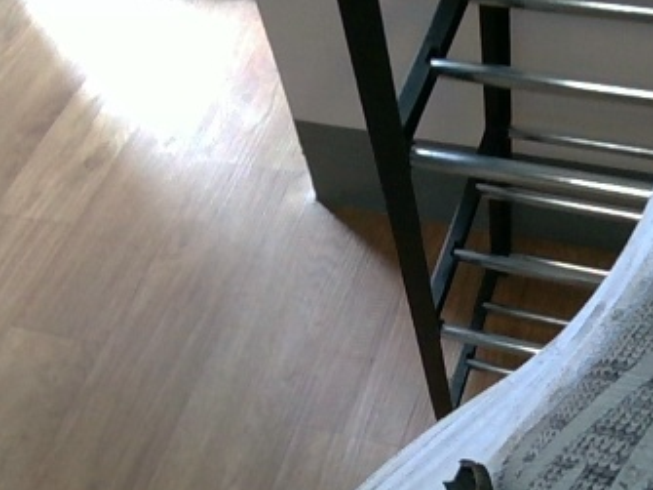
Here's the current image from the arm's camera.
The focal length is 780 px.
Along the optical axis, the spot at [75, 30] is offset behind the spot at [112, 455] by 485mm.
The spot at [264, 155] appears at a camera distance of 1038mm.
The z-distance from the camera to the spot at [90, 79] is 1196mm.
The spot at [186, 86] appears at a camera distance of 1151mm.
